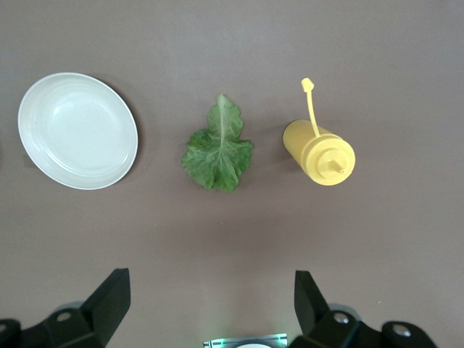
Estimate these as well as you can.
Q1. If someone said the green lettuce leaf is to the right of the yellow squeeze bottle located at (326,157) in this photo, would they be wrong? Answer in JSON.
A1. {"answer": "yes"}

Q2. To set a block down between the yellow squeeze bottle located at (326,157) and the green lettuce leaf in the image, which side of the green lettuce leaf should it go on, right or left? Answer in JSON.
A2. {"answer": "right"}

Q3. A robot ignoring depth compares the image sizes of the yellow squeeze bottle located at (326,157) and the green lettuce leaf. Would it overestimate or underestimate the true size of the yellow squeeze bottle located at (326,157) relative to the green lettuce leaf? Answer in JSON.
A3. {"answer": "overestimate"}

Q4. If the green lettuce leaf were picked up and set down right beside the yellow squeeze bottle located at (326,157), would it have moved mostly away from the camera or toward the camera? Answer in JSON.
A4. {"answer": "toward the camera"}

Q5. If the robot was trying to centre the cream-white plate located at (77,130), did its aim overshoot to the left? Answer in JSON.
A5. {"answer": "no"}

